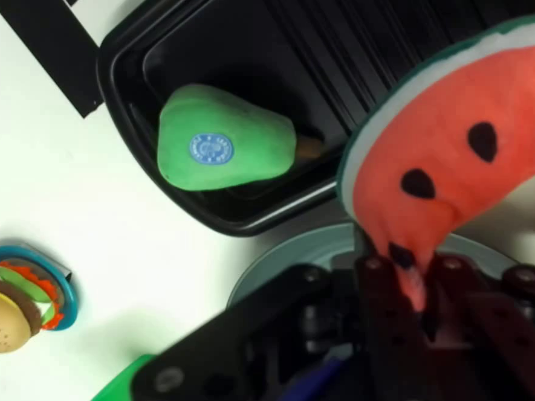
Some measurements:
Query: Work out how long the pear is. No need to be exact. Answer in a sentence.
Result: I make the pear about 91 millimetres.
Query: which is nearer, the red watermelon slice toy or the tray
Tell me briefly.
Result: the red watermelon slice toy
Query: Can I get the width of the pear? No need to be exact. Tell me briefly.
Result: Something like 48 millimetres.
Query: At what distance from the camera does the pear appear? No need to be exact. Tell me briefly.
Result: Estimated at 231 millimetres.
